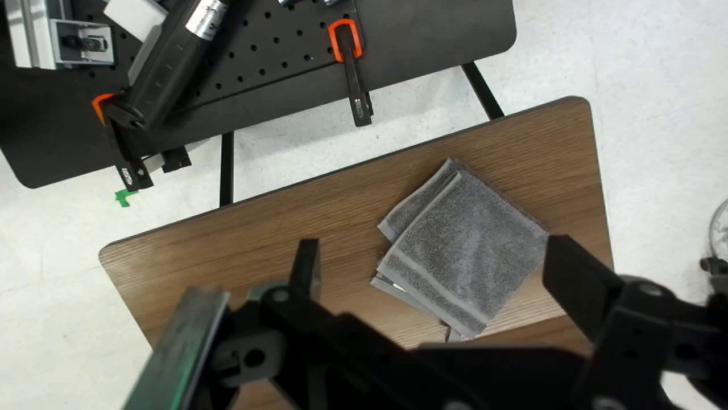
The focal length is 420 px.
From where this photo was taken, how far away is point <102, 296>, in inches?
About 55.0 in.
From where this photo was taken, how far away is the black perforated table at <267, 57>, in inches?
About 18.1 in.
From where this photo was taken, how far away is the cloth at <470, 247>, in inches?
About 20.7 in.
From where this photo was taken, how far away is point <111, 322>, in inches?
About 56.3 in.
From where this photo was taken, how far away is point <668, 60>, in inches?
About 41.7 in.
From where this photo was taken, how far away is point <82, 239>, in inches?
About 52.6 in.
